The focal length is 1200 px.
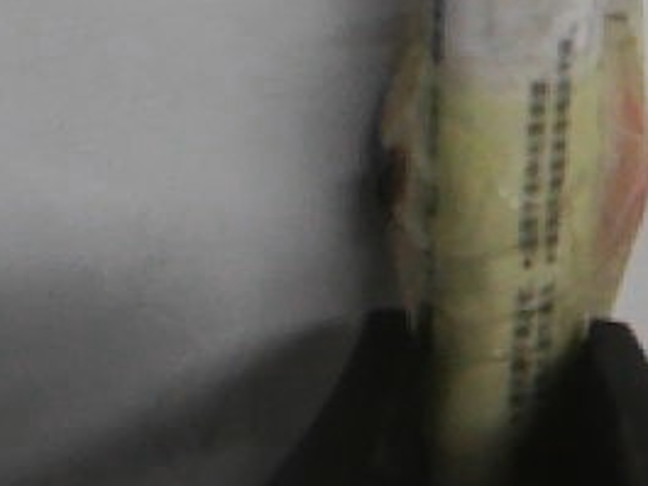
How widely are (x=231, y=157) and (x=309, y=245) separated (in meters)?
0.014

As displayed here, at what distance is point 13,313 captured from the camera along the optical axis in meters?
0.148

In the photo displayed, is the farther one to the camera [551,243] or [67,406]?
[67,406]

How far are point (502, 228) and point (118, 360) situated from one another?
59 millimetres

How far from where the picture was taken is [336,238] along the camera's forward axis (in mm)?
144

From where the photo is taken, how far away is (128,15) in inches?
5.29

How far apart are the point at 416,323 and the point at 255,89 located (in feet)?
0.114

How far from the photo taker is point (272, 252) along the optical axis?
0.475ft

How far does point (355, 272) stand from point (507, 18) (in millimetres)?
52

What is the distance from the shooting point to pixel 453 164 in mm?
108

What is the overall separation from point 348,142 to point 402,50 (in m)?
0.015

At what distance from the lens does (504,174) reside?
106 millimetres

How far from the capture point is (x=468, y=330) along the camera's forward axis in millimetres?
114

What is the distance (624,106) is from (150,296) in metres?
0.061

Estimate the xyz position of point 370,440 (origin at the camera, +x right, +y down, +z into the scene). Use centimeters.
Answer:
(0.4, 1.4, 9.2)

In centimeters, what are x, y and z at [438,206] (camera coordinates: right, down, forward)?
(1.0, -0.3, 11.1)

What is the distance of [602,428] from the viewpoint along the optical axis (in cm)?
9.4

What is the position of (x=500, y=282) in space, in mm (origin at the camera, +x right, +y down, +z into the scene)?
(16, 4, 111)

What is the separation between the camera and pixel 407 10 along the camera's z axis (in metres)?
0.131

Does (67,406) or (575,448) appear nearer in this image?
(575,448)
